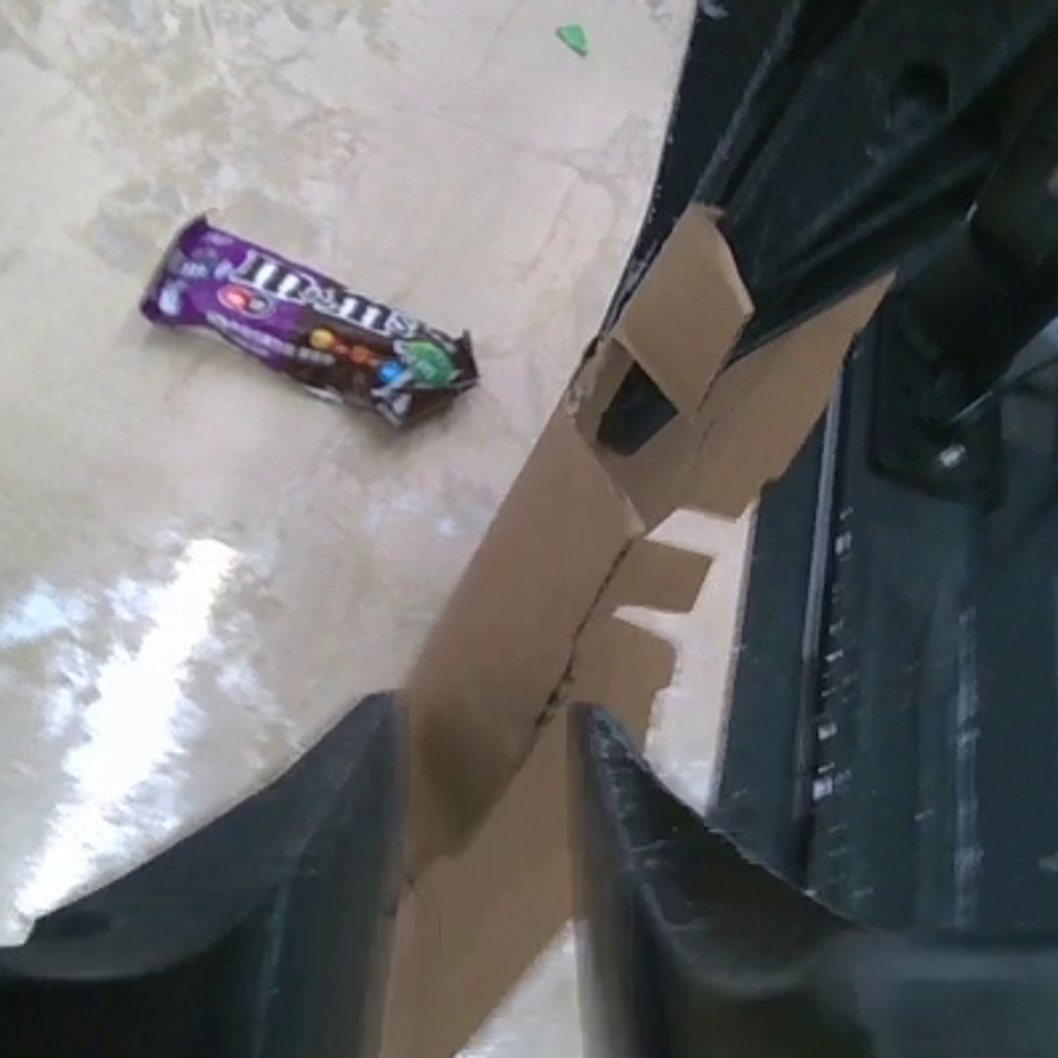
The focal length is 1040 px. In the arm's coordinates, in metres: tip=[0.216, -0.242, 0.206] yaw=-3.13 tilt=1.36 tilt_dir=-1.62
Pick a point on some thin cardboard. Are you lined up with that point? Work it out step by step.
Thin cardboard: pixel (527, 639)
Where the gripper would land if it went straight down: (325, 935)
Gap right in the image ≈ 0.010 m
Gap up in the image ≈ 0.020 m
Image right, in the arm's axes = (cos(yaw), sin(yaw)) = (cos(-3.13), sin(-3.13)) = (-1.000, -0.012)
Image up, in the arm's axes = (-sin(yaw), cos(yaw)) = (0.012, -1.000)
Move = gap right × image right + gap up × image up = 0.010 × (-1.000, -0.012) + 0.020 × (0.012, -1.000) = (-0.010, -0.020) m
Target = tip + move = (0.216, -0.242) + (-0.010, -0.020) = (0.206, -0.262) m
Length of the move = √((-0.010)² + (-0.020)²) = 0.022 m
Lined up (within 0.02 m)? 0.022 ≥ 0.02, so no
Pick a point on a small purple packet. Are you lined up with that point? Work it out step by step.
Small purple packet: pixel (354, 352)
Where the gripper would land if it went straight down: (325, 935)
Gap right in the image ≈ -0.011 m, after correcting for the viewing angle (in raw pixels, the point is right of the landing spot)
Gap up in the image ≈ 0.205 m
Image right, in the arm's axes = (cos(yaw), sin(yaw)) = (cos(-3.13), sin(-3.13)) = (-1.000, -0.012)
Image up, in the arm's axes = (-sin(yaw), cos(yaw)) = (0.012, -1.000)
Move = gap right × image right + gap up × image up = -0.011 × (-1.000, -0.012) + 0.205 × (0.012, -1.000) = (0.013, -0.205) m
Target = tip + move = (0.216, -0.242) + (0.013, -0.205) = (0.229, -0.447) m
Length of the move = √(0.013² + (-0.205)²) = 0.205 m
Lined up (within 0.02 m)? 0.205 ≥ 0.02, so no
